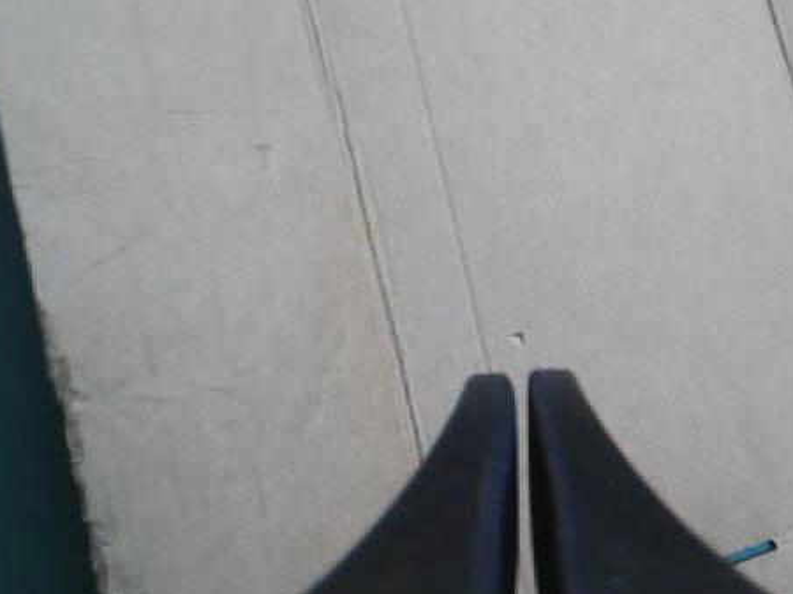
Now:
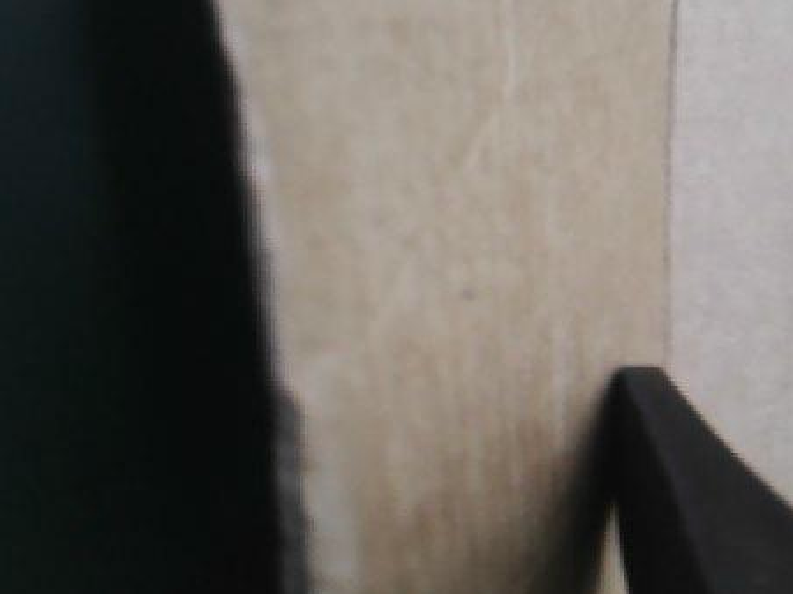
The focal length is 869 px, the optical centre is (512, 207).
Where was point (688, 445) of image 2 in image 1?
on the gripper
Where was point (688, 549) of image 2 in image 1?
on the gripper
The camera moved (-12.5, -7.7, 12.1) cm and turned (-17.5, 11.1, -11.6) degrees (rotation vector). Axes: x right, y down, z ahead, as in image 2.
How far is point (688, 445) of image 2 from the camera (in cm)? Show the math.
Match in image 1: it moves with the camera, so can't triangulate
Estimated depth: about 9.3 cm
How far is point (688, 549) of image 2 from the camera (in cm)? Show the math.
Match in image 1: it moves with the camera, so can't triangulate
Estimated depth: about 7.6 cm
